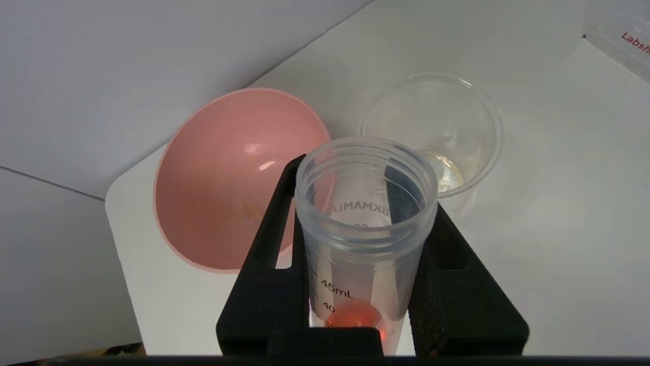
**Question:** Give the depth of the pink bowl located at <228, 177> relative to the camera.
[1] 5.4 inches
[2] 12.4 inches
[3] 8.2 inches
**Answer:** [2]

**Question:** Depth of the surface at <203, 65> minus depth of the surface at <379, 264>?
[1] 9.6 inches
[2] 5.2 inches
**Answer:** [1]

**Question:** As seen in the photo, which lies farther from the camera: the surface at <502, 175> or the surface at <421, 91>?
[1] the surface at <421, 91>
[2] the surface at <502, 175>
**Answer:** [2]

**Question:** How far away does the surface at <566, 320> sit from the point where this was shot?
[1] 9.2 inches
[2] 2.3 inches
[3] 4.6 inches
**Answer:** [1]

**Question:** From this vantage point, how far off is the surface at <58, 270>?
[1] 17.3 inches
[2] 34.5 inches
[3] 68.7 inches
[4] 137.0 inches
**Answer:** [1]

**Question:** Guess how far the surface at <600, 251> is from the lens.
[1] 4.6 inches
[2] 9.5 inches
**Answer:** [2]

